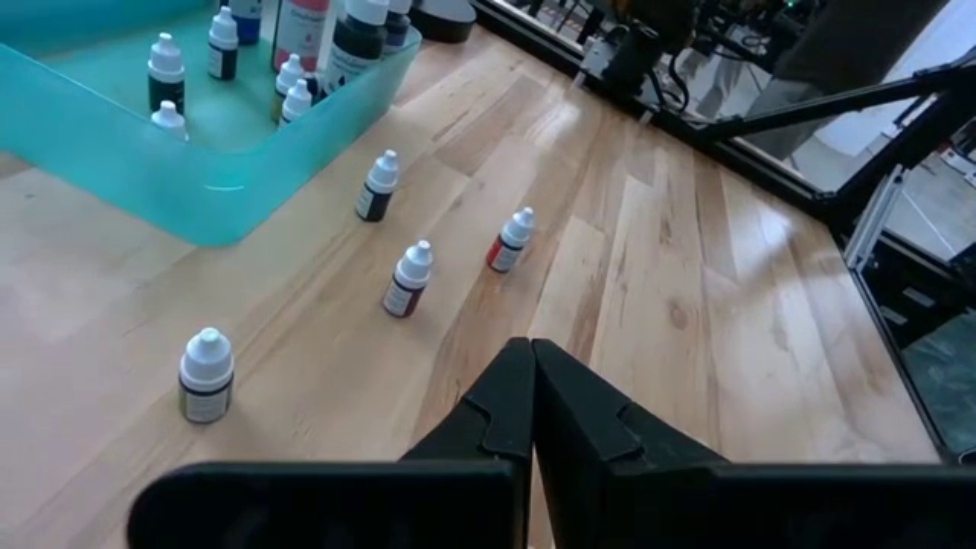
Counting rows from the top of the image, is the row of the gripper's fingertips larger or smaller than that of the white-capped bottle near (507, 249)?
The row number is larger for the gripper's fingertips.

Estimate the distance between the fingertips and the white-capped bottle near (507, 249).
Estimated at 8.9 inches.

